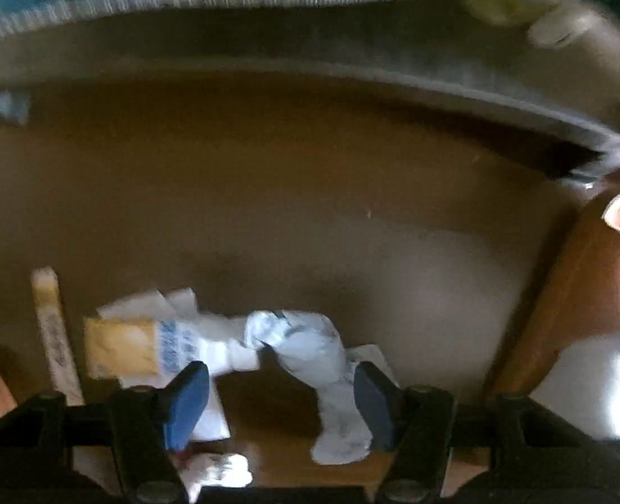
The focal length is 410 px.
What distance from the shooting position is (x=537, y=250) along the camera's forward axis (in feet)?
1.021

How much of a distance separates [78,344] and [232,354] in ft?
0.563

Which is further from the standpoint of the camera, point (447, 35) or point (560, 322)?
point (560, 322)

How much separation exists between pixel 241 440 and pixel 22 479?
0.303m

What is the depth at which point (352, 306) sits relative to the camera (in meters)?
0.326

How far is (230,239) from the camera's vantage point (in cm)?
33.6

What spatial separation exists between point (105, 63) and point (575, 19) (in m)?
0.299

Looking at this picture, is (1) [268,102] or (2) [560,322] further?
(1) [268,102]

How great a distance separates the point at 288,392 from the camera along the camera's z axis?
325mm

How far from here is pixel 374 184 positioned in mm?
329

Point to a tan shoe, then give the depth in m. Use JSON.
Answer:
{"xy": [590, 296], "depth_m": 0.247}

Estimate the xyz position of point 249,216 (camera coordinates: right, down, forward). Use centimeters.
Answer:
(-4.9, -2.9, 33.6)

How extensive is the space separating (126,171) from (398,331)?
271mm

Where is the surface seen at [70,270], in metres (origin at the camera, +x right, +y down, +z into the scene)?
(-0.222, 0.015, 0.343)

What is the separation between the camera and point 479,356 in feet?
1.034

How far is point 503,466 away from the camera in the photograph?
5.9 centimetres

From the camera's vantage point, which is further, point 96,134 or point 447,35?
point 96,134

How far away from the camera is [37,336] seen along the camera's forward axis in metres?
0.340
